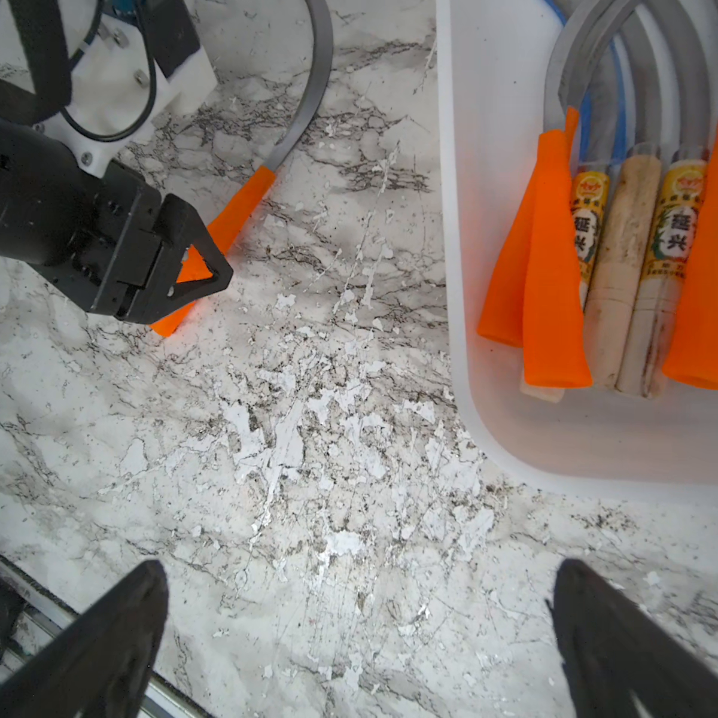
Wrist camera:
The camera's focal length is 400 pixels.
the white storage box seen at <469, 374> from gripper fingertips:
4.9 inches.
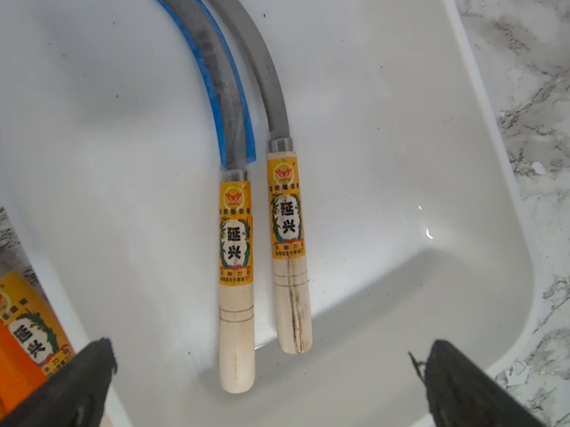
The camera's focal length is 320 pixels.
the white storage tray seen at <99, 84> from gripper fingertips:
7.3 inches.
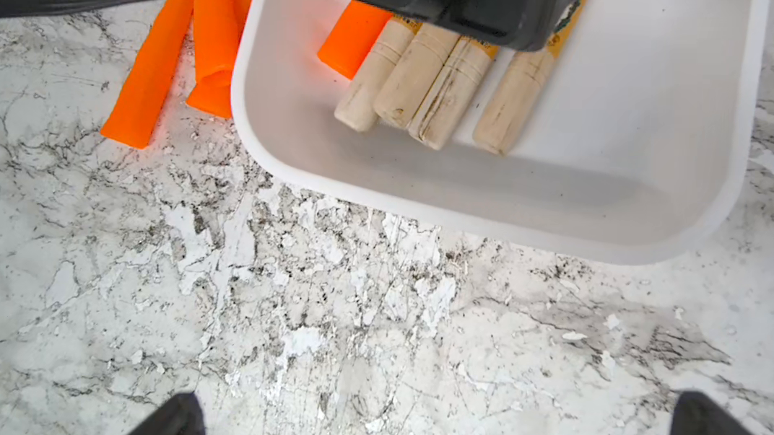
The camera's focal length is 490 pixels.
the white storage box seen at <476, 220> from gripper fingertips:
5.4 inches.
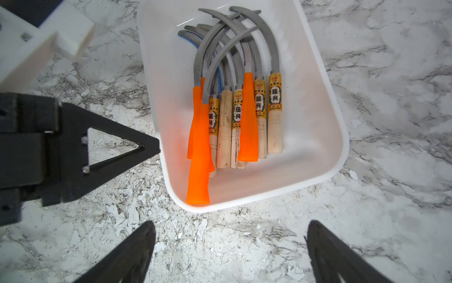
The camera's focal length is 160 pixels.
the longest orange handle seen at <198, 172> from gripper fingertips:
5.7 inches.
